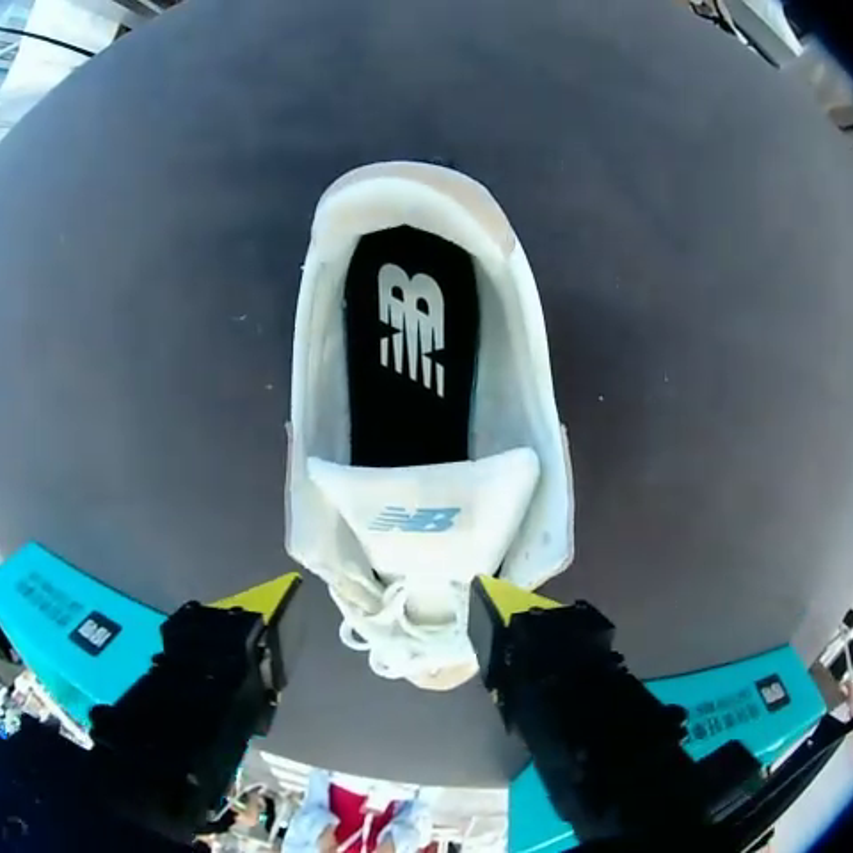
### which one is more distant the dark insole or the tongue
the dark insole

### I'd like to know the distance between the dark insole at pixel (409, 288) and the tongue at pixel (439, 528).
9.9 centimeters

### 5.1 centimeters of clearance, enough for the shoe?
no

